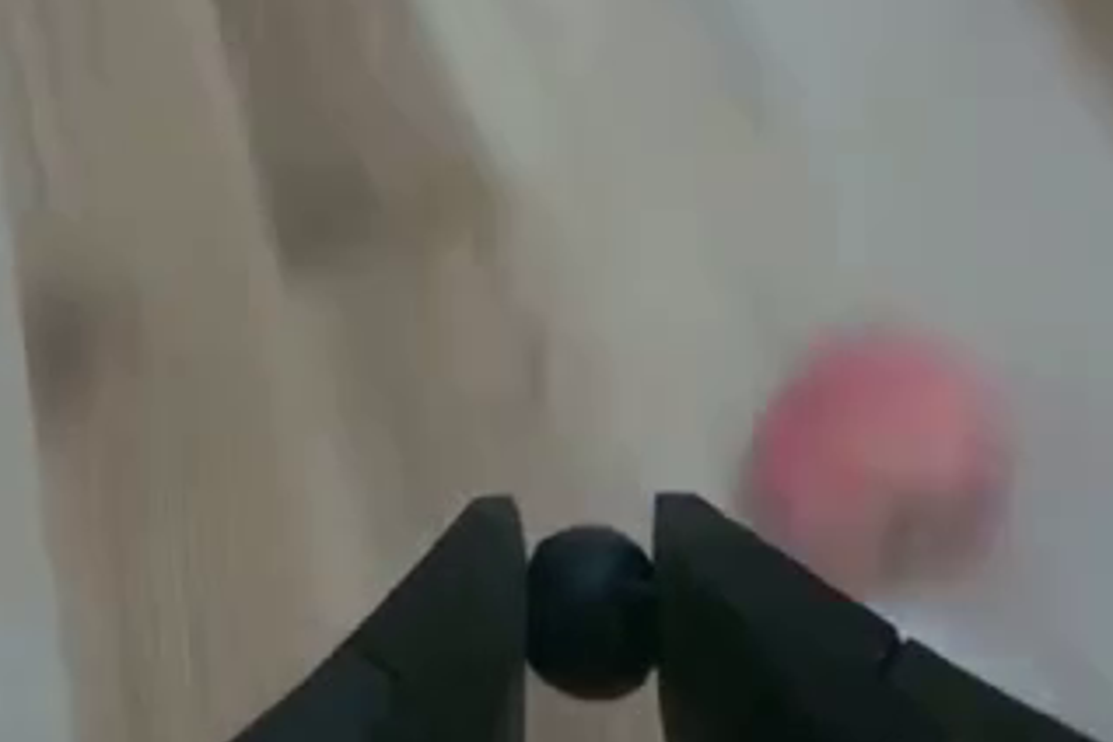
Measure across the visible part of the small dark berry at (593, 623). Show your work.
Physical size ≈ 1.5 cm
Edges: (593, 526), (593, 701)
Size in the image = 701 - 526 = 175 px
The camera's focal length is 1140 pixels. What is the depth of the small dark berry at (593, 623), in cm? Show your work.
Depth = focal length * physical size / size in the image = 1140 * 1.5 / 175 = 9.8 cm
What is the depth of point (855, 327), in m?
0.167
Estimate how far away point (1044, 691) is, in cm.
14.4
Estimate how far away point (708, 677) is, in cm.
8.2
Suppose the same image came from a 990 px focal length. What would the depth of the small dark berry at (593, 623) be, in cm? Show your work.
Depth = focal length * physical size / size in the image = 990 * 1.5 / 175 = 8.5 cm
